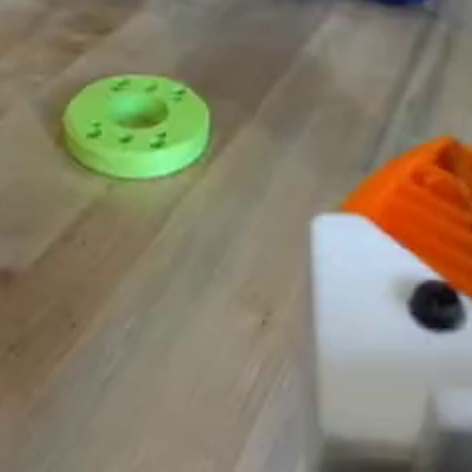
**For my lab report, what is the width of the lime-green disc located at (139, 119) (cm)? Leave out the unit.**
8.6

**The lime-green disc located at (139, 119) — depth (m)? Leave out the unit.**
0.468

